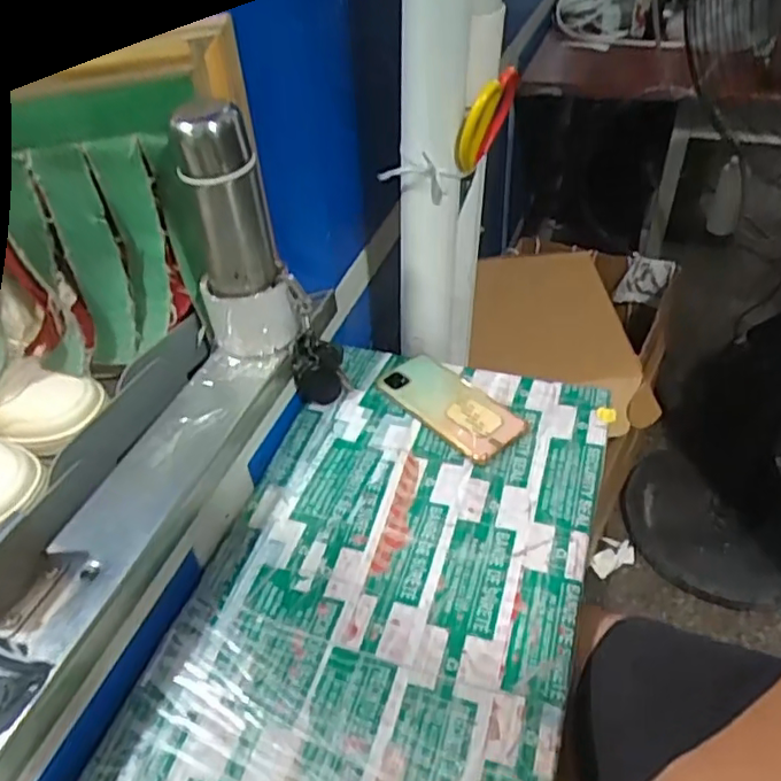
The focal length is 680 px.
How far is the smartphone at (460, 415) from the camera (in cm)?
72.7
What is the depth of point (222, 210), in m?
0.60
